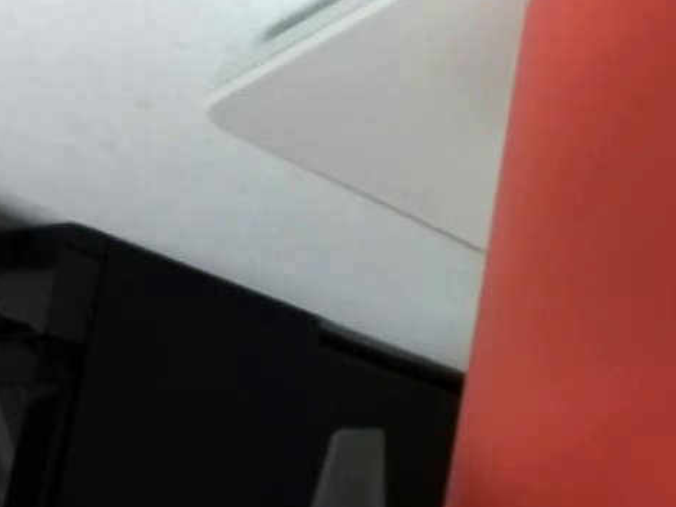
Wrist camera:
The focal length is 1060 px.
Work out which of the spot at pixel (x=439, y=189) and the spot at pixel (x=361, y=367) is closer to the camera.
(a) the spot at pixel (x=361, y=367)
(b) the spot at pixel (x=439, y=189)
b
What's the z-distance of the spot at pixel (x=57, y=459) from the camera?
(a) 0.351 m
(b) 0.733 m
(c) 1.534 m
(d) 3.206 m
a
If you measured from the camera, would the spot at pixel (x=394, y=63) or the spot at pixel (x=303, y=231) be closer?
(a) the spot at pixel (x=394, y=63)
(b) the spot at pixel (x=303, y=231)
a
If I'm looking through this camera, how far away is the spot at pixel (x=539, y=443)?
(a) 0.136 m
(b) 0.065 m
a
